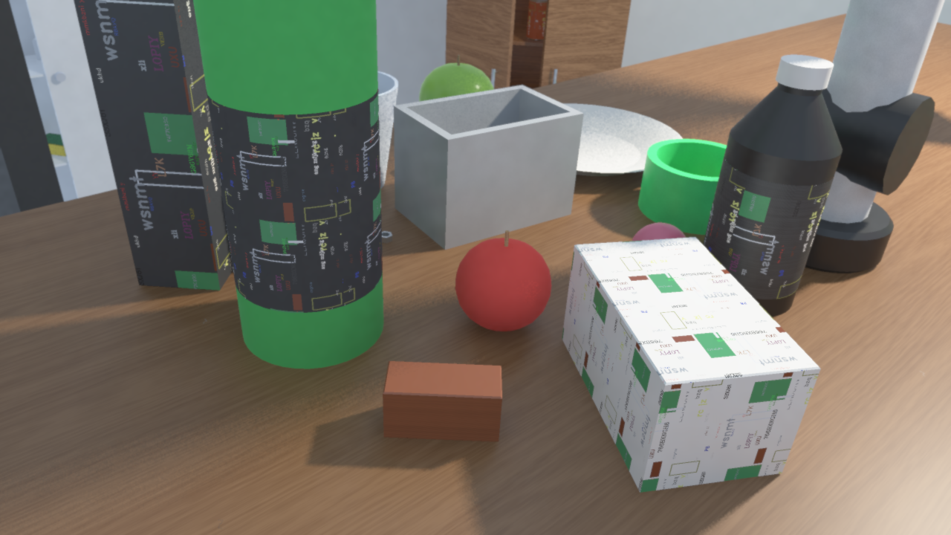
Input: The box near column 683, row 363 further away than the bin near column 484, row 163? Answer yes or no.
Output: No
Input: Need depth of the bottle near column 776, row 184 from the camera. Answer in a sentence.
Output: I'd say 44.6 cm.
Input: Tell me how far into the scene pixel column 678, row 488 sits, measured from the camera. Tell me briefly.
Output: Depth: 36.0 cm.
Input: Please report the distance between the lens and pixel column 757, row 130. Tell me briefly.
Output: About 44.8 cm.
